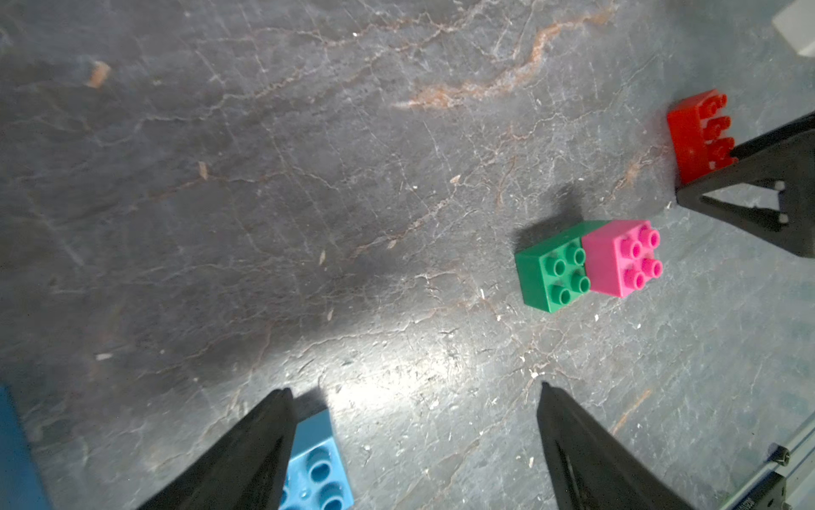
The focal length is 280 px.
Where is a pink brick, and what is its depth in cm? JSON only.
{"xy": [621, 262], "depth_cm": 15.0}
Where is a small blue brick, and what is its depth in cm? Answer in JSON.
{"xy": [315, 489], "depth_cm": 11.2}
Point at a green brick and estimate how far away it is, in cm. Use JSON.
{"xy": [553, 277], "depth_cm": 15.5}
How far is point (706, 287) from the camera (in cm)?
26.0
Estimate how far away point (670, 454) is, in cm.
25.3
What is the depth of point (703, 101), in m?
0.209
